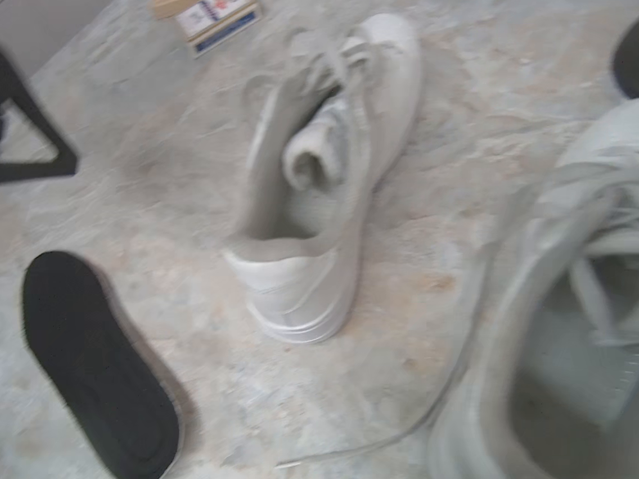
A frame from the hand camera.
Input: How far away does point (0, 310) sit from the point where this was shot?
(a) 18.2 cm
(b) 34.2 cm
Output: b
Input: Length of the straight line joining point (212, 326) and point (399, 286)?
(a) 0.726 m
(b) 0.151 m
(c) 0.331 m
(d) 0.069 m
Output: b
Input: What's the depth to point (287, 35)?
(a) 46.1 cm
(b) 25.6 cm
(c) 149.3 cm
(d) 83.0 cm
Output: a
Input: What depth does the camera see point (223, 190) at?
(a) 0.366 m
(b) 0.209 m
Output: a
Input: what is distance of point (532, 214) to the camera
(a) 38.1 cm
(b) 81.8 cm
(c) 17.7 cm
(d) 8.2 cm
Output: c
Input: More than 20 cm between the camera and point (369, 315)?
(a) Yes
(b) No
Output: a
